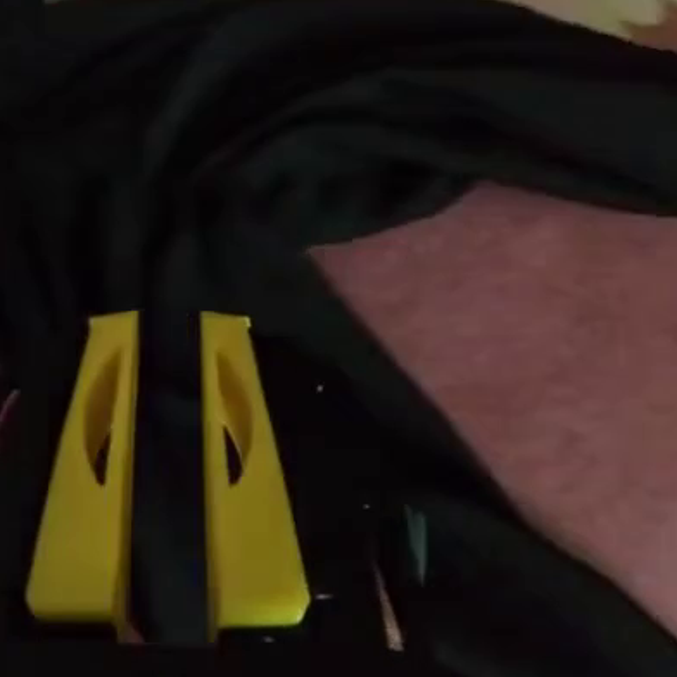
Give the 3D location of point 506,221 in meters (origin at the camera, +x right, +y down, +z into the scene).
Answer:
(0.114, -0.073, 0.318)

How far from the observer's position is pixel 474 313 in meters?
0.307

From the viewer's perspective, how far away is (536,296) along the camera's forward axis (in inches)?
12.01

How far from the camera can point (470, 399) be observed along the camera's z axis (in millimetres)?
296

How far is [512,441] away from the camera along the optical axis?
0.288m

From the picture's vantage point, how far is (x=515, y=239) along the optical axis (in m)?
0.314

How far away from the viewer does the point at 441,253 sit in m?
0.318

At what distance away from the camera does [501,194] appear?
323mm

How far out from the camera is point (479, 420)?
0.960 feet

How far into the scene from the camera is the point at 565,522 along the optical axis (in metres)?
0.275

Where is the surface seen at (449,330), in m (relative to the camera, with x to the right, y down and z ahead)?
(0.069, -0.005, 0.307)
